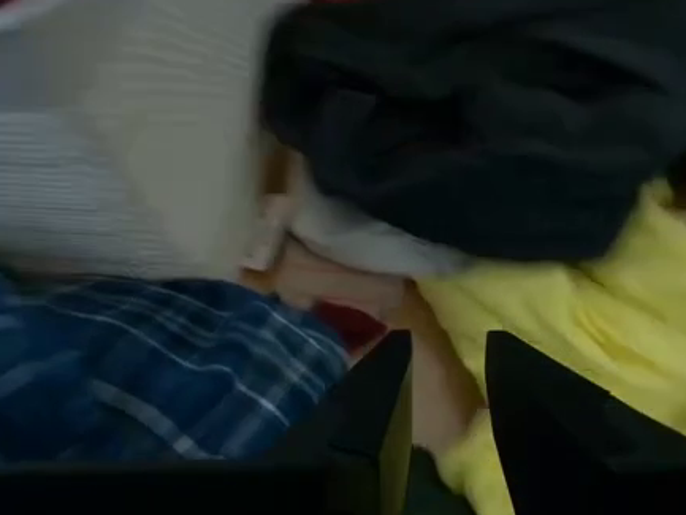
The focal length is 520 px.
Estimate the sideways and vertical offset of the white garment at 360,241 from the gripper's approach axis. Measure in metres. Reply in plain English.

You'd move 0.037 m to the left and 0.034 m down.

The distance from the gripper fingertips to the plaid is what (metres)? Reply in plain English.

0.130 m away.

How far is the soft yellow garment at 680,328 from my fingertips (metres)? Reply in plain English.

Roughly 0.170 m.

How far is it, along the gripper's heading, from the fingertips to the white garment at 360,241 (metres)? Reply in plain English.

About 0.197 m along the axis.

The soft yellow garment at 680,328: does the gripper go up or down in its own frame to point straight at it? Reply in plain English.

Move down.

